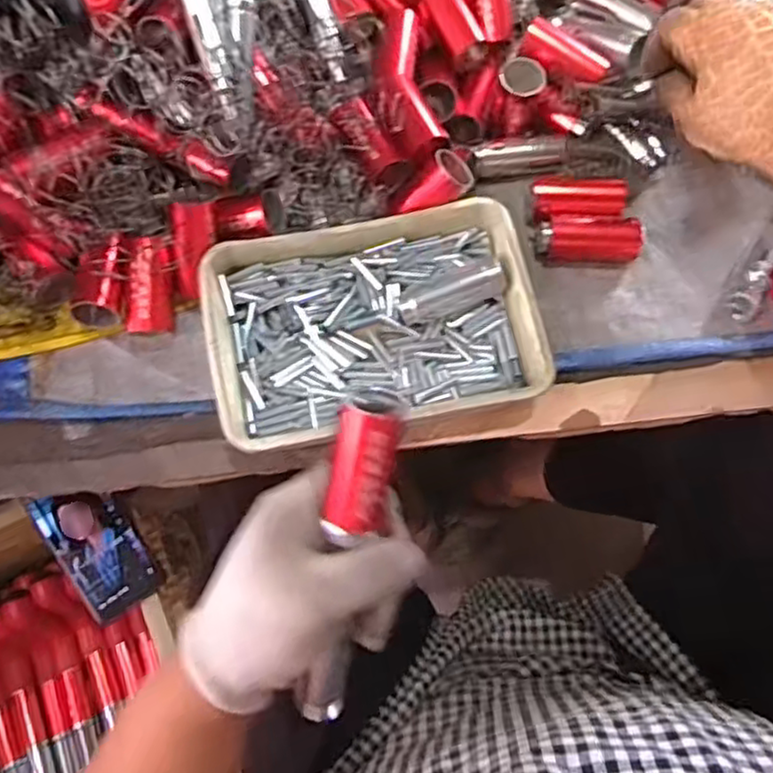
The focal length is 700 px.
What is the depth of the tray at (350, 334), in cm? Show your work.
Edges: (208, 359), (537, 300)
Real size across the line of sight: about 21.6 cm
Size in the image = sqrt((537 - 208)^2 + (359 - 300)^2) = 334 px
Distance = focal length * real size / size in the image = 700 * 21.6 / 334 = 45.3 cm
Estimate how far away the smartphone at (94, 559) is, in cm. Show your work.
Edges: (31, 499), (111, 621)
Real size across the line of sight: about 14.4 cm
Size in the image = sqrt((111 - 31)^2 + (621 - 499)^2) = 146 px
Distance = focal length * real size / size in the image = 700 * 14.4 / 146 = 69.0 cm
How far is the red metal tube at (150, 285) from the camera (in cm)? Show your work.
Edges: (150, 237), (149, 334)
Real size across the line of sight: about 6.4 cm
Size in the image = sqrt((150 - 149)^2 + (334 - 237)^2) = 97 px
Distance = focal length * real size / size in the image = 700 * 6.4 / 97 = 46.2 cm
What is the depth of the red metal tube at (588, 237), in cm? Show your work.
Edges: (533, 242), (643, 240)
Real size across the line of sight: about 7.6 cm
Size in the image = sqrt((643 - 533)^2 + (242 - 240)^2) = 110 px
Distance = focal length * real size / size in the image = 700 * 7.6 / 110 = 48.4 cm
